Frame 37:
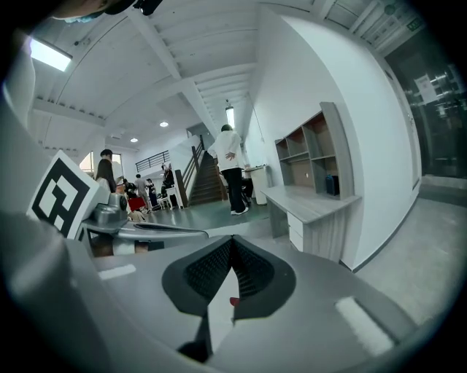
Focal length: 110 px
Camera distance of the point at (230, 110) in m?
2.34 m.
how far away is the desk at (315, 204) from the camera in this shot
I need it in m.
0.57 m.
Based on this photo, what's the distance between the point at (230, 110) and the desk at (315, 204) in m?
2.65 m.
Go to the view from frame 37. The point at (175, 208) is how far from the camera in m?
3.54 m.
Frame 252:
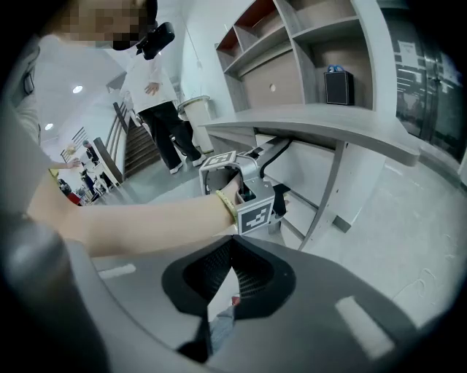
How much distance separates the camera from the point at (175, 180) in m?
1.13 m.
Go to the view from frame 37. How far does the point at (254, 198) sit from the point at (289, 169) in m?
1.37 m.
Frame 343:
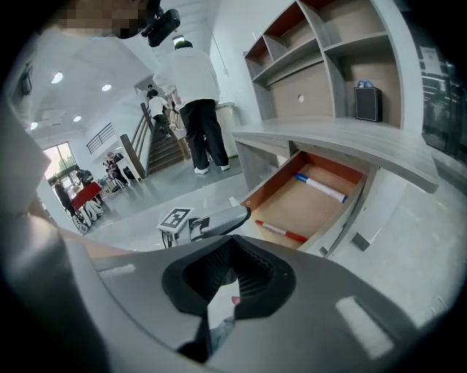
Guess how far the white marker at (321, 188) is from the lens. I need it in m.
0.21 m.
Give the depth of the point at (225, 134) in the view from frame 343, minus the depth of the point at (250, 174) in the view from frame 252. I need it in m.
1.30 m.
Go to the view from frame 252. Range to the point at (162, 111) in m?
0.86 m.
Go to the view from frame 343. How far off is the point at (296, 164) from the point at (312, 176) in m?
0.06 m.
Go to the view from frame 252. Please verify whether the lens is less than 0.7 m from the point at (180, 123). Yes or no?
No.
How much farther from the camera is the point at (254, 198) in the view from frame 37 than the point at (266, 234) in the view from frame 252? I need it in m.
1.92 m.
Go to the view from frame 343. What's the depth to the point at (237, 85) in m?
1.19 m.
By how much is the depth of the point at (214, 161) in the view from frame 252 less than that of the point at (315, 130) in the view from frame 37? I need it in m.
0.50 m.
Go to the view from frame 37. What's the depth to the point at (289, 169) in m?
1.32 m.
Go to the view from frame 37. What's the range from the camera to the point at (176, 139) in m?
3.76 m.
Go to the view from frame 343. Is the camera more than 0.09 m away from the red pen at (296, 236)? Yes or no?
Yes.
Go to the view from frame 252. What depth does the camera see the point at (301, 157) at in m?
0.18 m.
